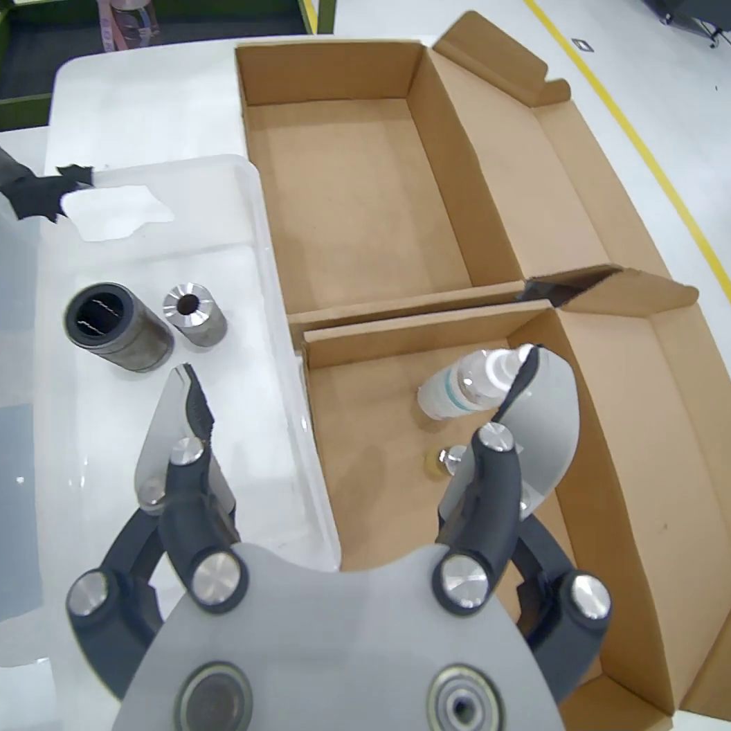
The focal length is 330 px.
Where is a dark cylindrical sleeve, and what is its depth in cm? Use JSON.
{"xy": [118, 336], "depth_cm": 22.4}
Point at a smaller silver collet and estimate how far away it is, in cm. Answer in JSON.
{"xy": [196, 318], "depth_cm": 25.5}
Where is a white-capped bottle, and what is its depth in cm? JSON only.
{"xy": [468, 384], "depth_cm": 21.5}
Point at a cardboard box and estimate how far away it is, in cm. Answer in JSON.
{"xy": [650, 428], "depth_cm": 28.4}
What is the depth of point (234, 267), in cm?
32.4
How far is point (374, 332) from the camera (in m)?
0.251
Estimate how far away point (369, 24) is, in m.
1.427
